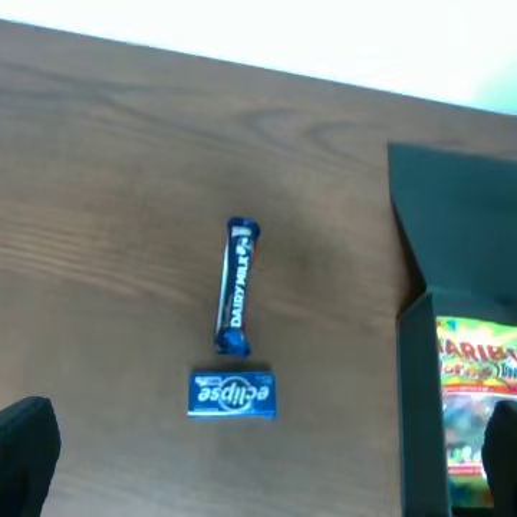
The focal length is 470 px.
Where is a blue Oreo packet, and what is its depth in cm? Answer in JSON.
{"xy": [227, 394], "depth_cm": 40.9}
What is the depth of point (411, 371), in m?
0.435
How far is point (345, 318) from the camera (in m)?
0.480
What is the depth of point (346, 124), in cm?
60.0
